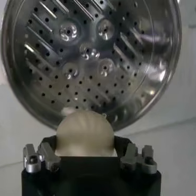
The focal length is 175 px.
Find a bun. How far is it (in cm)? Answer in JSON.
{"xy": [84, 133], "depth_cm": 21.6}
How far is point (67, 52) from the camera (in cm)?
33.7
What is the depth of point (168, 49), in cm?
32.1
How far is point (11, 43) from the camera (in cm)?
29.0
